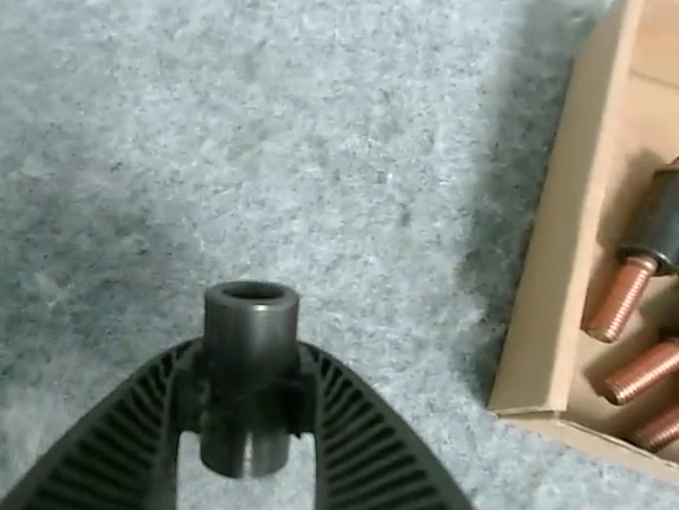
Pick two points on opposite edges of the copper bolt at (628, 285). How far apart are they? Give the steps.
True span ≈ 3.4 cm
Edges: (598, 339), (646, 256)
Apparent span = √((646 − 598)² + (339 − 256)²) = 96 px
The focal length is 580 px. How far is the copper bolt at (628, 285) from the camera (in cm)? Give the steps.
Distance = focal length × true span / apparent span = 580 × 3.4 / 96 = 20.5 cm
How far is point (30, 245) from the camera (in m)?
0.196
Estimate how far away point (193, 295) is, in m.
0.194
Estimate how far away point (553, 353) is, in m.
0.163
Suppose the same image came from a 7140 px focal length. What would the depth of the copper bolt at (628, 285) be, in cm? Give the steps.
Distance = focal length × true span / apparent span = 7140 × 3.4 / 96 = 252.9 cm
